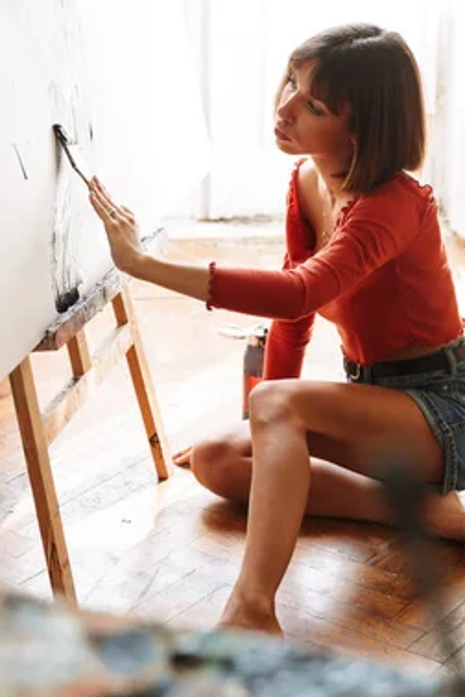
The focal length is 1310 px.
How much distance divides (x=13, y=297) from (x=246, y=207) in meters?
2.91

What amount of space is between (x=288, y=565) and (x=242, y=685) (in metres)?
1.24

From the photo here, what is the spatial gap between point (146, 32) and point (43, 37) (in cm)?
61

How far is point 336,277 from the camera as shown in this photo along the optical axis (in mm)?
1871

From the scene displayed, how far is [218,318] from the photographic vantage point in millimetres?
3516

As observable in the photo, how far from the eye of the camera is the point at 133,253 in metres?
1.87

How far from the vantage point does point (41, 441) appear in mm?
1777

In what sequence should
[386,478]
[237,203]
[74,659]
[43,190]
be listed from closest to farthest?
[386,478], [74,659], [43,190], [237,203]

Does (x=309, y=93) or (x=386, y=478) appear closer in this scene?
(x=386, y=478)

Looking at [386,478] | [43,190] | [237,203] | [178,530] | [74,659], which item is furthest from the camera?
[237,203]

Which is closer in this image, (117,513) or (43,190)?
(43,190)

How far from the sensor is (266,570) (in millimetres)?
1847

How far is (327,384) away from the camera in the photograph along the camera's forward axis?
2.02 m

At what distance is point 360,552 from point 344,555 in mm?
30

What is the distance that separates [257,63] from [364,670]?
149 inches

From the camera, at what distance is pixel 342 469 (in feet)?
7.40

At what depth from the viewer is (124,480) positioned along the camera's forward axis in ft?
8.12

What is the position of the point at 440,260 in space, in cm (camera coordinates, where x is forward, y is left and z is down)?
(207, -33, -14)

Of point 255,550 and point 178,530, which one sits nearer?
point 255,550

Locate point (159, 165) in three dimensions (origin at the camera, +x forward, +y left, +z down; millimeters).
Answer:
(2429, 134, -338)

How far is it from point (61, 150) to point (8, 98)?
0.22 m

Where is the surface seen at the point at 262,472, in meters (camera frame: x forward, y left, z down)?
(1.91, -0.04, 0.18)

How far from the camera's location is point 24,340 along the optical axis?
5.67ft
